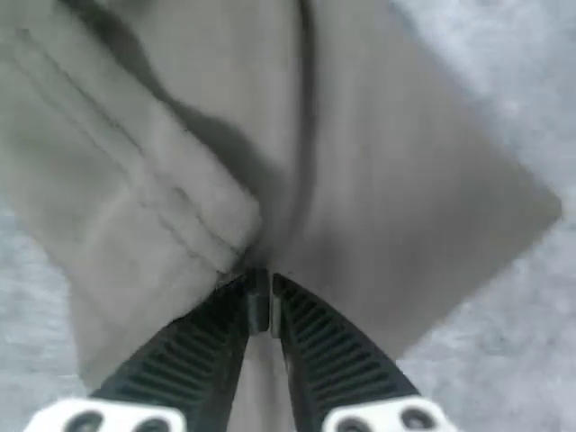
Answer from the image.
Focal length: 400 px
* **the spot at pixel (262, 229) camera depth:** 5.5 inches
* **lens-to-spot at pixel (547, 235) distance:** 6.0 inches
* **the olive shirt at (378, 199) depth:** 5.5 inches
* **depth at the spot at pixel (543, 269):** 6.2 inches
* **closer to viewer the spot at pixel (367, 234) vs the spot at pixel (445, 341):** the spot at pixel (367, 234)
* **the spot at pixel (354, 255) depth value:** 5.7 inches
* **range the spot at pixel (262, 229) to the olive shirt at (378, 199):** 1.6 inches
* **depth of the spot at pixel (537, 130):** 5.4 inches
